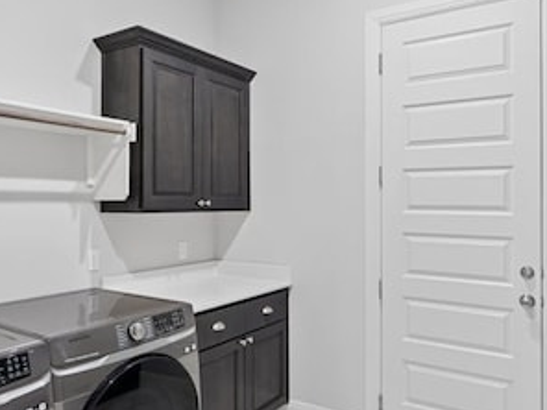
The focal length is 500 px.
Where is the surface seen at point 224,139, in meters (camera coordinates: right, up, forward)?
(-0.30, 0.39, 3.02)

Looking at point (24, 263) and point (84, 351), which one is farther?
point (24, 263)

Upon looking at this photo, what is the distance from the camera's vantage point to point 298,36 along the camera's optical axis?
3.11 metres

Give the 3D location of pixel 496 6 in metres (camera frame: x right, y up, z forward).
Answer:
(1.07, 0.95, 2.50)

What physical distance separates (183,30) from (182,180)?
1.09m

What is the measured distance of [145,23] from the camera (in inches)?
114

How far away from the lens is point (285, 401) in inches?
120

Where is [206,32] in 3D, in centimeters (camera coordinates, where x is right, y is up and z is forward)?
(-46, 115, 340)

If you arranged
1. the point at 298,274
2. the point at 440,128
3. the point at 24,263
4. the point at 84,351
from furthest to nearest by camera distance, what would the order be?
the point at 298,274
the point at 440,128
the point at 24,263
the point at 84,351

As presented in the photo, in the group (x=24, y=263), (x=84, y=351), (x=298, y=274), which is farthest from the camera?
(x=298, y=274)

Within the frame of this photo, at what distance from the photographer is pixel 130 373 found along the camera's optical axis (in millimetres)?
1702

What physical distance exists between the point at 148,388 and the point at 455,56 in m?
2.12

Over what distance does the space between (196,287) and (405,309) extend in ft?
3.93

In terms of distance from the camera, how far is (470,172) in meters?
2.55

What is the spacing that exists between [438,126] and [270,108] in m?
1.07

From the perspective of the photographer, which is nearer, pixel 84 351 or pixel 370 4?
pixel 84 351

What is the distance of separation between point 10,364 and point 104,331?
12.8 inches

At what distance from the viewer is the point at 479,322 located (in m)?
2.52

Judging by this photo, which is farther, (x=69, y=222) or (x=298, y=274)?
(x=298, y=274)

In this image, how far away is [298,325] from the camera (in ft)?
10.1

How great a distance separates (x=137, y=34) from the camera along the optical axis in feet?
7.99

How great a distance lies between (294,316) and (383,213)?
2.82 ft

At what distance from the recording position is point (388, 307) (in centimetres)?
278
